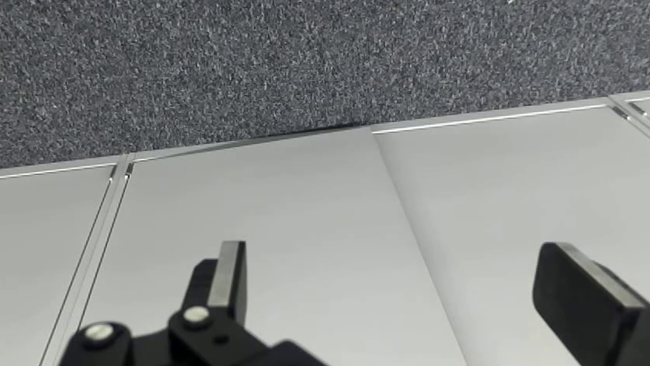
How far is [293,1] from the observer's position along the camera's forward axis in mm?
1254

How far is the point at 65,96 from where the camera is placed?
130.2 centimetres

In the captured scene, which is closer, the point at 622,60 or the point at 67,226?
the point at 67,226

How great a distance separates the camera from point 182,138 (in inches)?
55.48

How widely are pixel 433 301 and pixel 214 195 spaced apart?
56.0 centimetres

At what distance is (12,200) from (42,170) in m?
0.139

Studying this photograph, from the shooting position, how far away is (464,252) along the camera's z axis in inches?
39.84

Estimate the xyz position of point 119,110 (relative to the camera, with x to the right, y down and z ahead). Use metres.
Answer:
(-0.530, -0.187, 1.342)

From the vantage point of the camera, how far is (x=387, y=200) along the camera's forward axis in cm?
114.6

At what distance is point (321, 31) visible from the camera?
1.302 metres

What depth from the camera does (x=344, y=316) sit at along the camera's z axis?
34.70 inches

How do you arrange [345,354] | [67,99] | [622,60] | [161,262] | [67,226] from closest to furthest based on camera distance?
[345,354] → [161,262] → [67,226] → [67,99] → [622,60]

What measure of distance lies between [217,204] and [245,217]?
3.70 inches

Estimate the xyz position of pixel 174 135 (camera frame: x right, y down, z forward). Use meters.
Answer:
(-0.404, -0.127, 1.400)

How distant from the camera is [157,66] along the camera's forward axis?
1.292m

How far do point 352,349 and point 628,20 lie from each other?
112.1cm

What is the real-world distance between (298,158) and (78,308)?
61.7cm

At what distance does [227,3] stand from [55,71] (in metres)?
0.457

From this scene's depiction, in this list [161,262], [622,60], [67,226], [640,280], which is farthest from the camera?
[622,60]

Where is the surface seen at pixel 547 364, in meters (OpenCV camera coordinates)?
(0.325, 0.266, 0.801)

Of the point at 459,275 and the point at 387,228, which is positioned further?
the point at 387,228

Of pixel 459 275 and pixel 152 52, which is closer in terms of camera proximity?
pixel 459 275

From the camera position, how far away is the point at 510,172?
1.220 m
